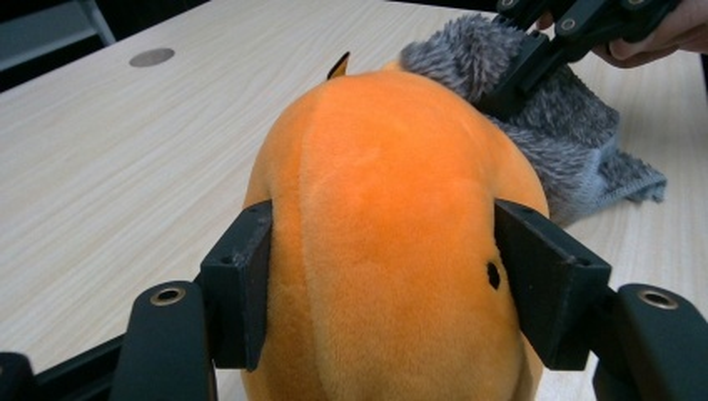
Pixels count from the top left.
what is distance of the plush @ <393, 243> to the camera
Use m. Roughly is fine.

0.08 m

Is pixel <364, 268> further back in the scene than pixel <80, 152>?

Nope

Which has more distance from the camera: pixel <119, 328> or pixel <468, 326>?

Pixel <119, 328>

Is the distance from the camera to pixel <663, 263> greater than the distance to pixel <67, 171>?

Nope

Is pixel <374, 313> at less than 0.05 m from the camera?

Nope

